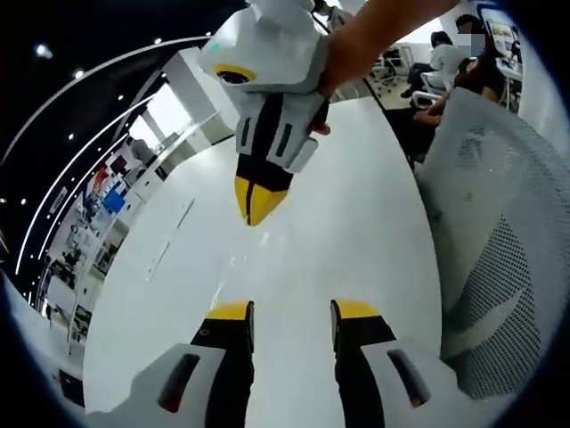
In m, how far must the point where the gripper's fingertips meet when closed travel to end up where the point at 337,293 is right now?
0.10

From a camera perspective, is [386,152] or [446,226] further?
[386,152]

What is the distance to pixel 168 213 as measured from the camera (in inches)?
22.70

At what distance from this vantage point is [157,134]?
177.88 inches

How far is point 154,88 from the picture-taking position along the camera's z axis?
11.191 feet

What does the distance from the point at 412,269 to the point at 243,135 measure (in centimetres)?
22.9

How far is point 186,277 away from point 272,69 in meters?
0.37

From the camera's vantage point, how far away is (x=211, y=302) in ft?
0.84

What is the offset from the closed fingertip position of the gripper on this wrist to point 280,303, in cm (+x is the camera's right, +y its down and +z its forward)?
(-1.1, 6.1, 9.5)

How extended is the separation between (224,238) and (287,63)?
322 millimetres

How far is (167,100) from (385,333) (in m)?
5.95

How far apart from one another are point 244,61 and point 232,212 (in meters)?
0.34

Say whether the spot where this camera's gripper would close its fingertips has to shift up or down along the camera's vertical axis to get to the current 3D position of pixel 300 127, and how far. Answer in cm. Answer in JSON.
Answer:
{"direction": "up", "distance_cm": 11.5}

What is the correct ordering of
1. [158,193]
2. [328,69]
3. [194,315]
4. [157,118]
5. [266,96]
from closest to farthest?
1. [328,69]
2. [266,96]
3. [194,315]
4. [158,193]
5. [157,118]

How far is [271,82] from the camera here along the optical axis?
102 millimetres

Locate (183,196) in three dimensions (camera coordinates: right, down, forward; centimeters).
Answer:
(-39.5, -6.6, 61.1)

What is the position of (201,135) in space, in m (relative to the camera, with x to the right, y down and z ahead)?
(-1.730, -1.546, 3.150)

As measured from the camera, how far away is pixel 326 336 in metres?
0.17

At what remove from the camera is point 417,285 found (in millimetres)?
163

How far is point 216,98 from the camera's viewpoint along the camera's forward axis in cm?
355.9

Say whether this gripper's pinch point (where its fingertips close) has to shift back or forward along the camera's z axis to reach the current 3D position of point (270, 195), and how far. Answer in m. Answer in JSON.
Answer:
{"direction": "forward", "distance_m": 0.037}

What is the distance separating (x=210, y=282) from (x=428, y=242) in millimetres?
333

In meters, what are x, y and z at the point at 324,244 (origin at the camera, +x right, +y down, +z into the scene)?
(0.046, 0.041, 0.253)

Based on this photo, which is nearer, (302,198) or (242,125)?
(242,125)

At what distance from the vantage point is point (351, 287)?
7.78 inches

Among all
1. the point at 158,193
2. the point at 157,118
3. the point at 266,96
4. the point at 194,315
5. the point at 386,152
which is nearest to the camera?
the point at 266,96

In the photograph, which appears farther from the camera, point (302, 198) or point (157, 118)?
point (157, 118)
